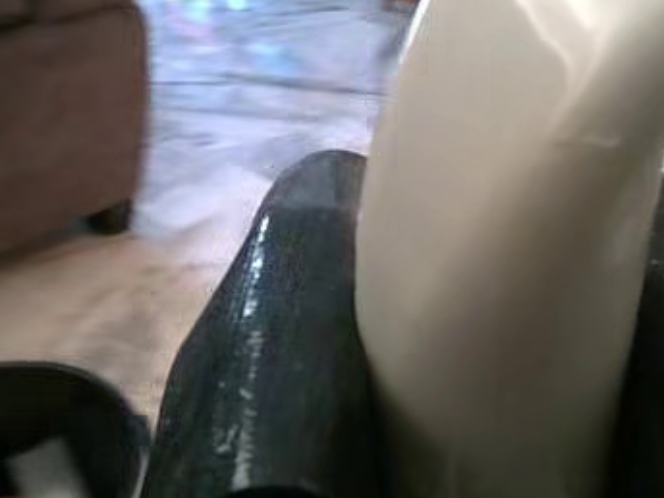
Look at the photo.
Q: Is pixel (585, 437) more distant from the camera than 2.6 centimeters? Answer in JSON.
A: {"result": true}
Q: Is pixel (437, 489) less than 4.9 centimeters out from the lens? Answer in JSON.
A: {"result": false}
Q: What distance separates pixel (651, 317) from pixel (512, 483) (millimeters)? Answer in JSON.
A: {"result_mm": 18}
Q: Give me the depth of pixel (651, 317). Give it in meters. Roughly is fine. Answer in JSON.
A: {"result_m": 0.07}
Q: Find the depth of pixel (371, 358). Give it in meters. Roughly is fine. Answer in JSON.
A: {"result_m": 0.06}
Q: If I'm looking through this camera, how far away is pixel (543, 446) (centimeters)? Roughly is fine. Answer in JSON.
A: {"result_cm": 6}
